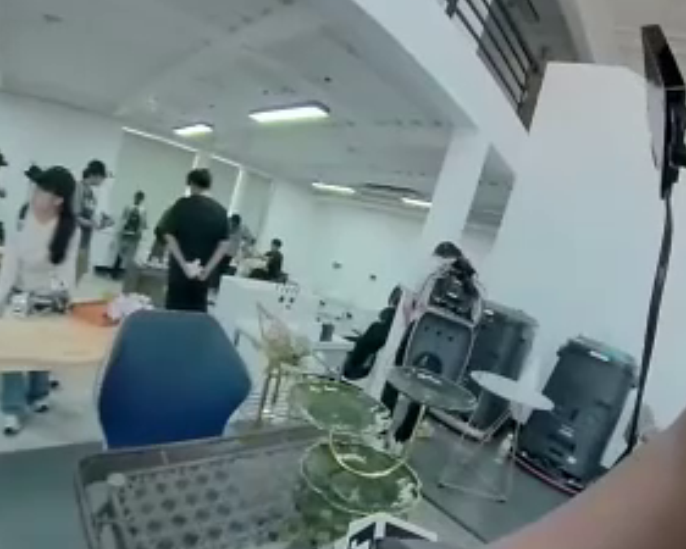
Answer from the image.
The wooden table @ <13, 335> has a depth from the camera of 1.30 metres.
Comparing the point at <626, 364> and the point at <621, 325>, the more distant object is the point at <621, 325>.
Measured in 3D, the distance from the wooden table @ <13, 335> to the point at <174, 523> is 1.46 metres.
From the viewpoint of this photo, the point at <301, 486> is 0.65 metres away.
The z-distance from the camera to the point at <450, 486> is 1.95 metres.
